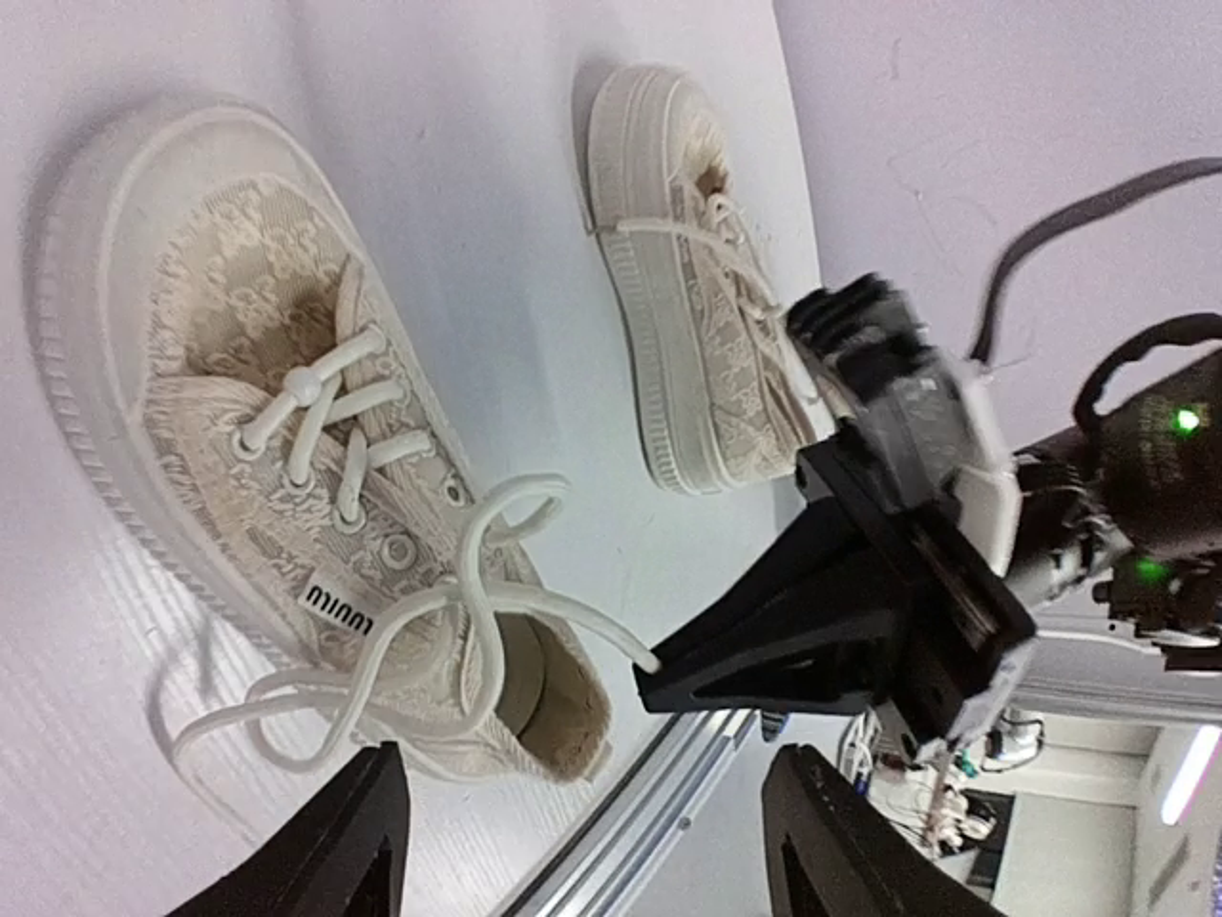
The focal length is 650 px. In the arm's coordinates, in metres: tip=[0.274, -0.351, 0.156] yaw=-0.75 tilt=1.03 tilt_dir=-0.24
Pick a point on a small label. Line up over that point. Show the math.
Small label: at (325, 600)
Spot straight below the gripper: (292, 650)
Error right in the picture ≈ 0.008 m
Error up in the picture ≈ 0.014 m
Picture right, in the arm's axes = (cos(yaw), sin(yaw)) = (cos(-0.75), sin(-0.75)) = (0.732, -0.682)
Picture up, in the arm's axes = (-sin(yaw), cos(yaw)) = (0.682, 0.732)
Move = error right * picture right + error up * picture up = 0.008 * (0.732, -0.682) + 0.014 * (0.682, 0.732) = (0.015, 0.005) m
Goal = tip + move = (0.274, -0.351) + (0.015, 0.005) = (0.289, -0.346) m
Distance to move = sqrt(0.015^2 + 0.005^2) = 0.016 m
Lined up already (within 0.02 m)? 0.016 < 0.02, so yes
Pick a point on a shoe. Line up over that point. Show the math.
Shoe: at (728, 402)
Spot straight below the gripper: (292, 650)
Error right in the picture ≈ 0.242 m
Error up in the picture ≈ 0.073 m
Picture right, in the arm's axes = (cos(yaw), sin(yaw)) = (cos(-0.75), sin(-0.75)) = (0.732, -0.682)
Picture up, in the arm's axes = (-sin(yaw), cos(yaw)) = (0.682, 0.732)
Move = error right * picture right + error up * picture up = 0.242 * (0.732, -0.682) + 0.073 * (0.682, 0.732) = (0.227, -0.112) m
Goal = tip + move = (0.274, -0.351) + (0.227, -0.112) = (0.501, -0.463) m
Distance to move = sqrt(0.227^2 + (-0.112)^2) = 0.253 m
Lined up already (within 0.02 m)? 0.253 >= 0.02, so no
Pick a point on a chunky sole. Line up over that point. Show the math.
Chunky sole: at (631, 119)
Spot straight below the gripper: (292, 650)
Error right in the picture ≈ 0.177 m
Error up in the picture ≈ 0.211 m
Picture right, in the arm's axes = (cos(yaw), sin(yaw)) = (cos(-0.75), sin(-0.75)) = (0.732, -0.682)
Picture up, in the arm's axes = (-sin(yaw), cos(yaw)) = (0.682, 0.732)
Move = error right * picture right + error up * picture up = 0.177 * (0.732, -0.682) + 0.211 * (0.682, 0.732) = (0.273, 0.034) m
Goal = tip + move = (0.274, -0.351) + (0.273, 0.034) = (0.547, -0.317) m
Distance to move = sqrt(0.273^2 + 0.034^2) = 0.275 m
Lined up already (within 0.02 m)? 0.275 >= 0.02, so no
